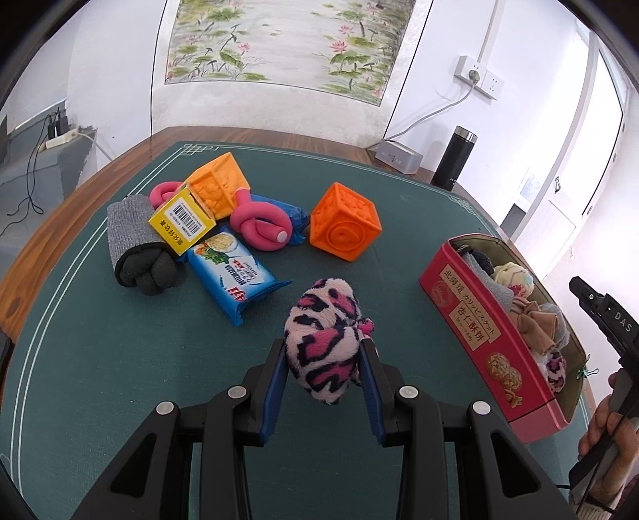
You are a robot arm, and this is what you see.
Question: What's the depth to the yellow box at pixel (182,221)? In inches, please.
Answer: 6.8

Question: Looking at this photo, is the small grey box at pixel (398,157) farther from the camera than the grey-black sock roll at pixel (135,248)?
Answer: yes

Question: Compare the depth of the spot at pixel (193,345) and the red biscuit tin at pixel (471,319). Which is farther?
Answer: red biscuit tin at pixel (471,319)

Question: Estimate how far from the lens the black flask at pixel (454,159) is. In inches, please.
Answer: 21.6

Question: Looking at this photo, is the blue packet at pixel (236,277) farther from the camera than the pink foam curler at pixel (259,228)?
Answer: no

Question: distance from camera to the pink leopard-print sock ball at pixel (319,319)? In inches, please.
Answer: 4.3

